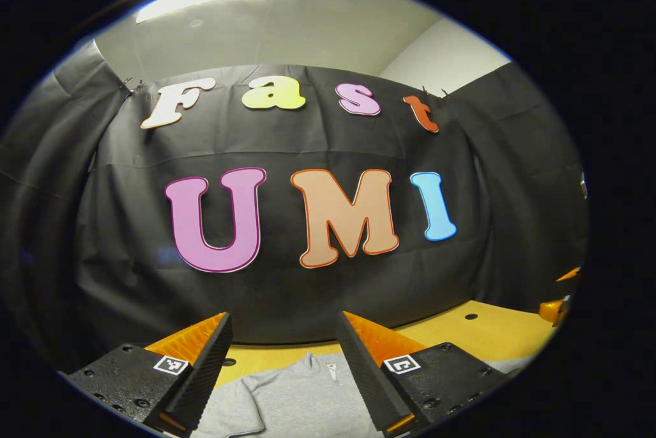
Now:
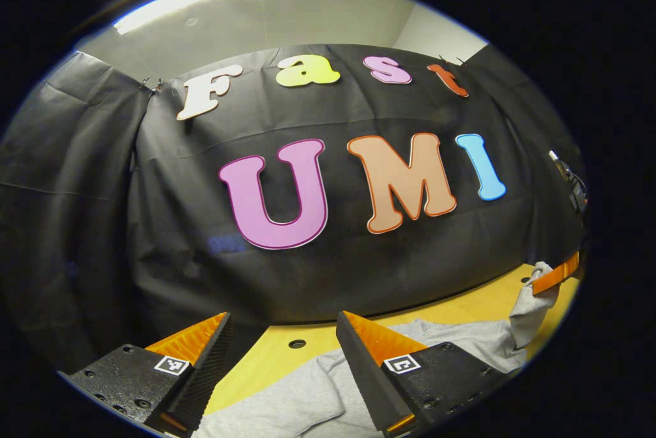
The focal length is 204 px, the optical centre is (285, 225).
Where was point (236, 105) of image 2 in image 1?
[197, 121]
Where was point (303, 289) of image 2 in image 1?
[232, 313]
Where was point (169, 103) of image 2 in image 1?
[140, 108]
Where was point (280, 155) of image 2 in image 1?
[223, 180]
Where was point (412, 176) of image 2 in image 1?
[354, 214]
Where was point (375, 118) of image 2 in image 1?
[328, 150]
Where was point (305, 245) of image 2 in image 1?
[236, 271]
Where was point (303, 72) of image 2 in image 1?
[270, 94]
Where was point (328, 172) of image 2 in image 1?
[268, 203]
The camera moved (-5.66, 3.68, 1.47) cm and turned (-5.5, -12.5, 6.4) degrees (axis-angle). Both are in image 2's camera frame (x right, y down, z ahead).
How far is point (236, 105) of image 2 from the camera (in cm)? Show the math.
Same point in image 1: (197, 121)
Lens distortion: too large to triangulate
Depth by eye ≈ 61.5 cm
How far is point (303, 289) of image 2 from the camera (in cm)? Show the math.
Same point in image 1: (232, 313)
Lens distortion: too large to triangulate
Depth by eye ≈ 57.8 cm
